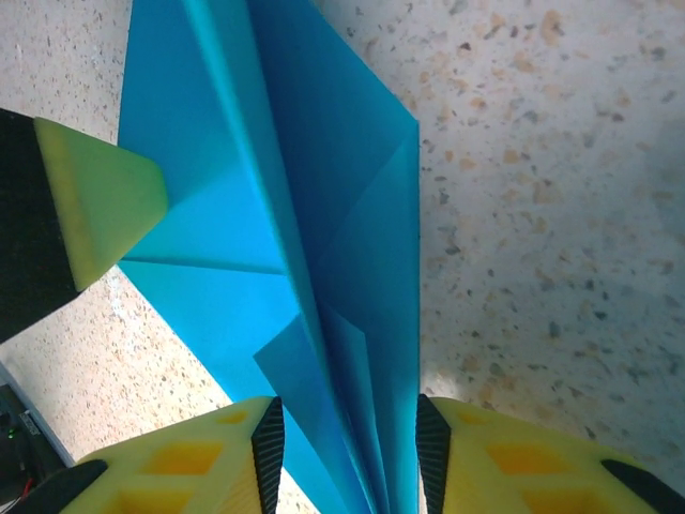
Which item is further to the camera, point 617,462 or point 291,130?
point 291,130

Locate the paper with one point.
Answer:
[321, 193]

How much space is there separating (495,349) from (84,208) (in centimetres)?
9.2

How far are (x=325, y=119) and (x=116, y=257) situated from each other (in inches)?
2.38

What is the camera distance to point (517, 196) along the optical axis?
8.4cm

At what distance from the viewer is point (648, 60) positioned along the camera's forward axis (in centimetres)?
6.7

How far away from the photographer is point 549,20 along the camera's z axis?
7.5 cm

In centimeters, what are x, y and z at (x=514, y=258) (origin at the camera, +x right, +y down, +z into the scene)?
(3.5, -0.1, 8.6)

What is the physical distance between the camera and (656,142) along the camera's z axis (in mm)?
68

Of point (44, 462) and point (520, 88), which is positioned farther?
point (44, 462)

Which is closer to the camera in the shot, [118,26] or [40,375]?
[118,26]

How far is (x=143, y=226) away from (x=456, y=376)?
86 mm

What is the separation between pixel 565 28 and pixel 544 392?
70 millimetres

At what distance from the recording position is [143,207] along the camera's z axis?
0.352 feet

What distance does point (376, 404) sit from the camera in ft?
0.357

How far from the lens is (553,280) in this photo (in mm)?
82

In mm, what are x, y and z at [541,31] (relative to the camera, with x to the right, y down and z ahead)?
(36, -42, 77)

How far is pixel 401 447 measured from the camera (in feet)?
0.356
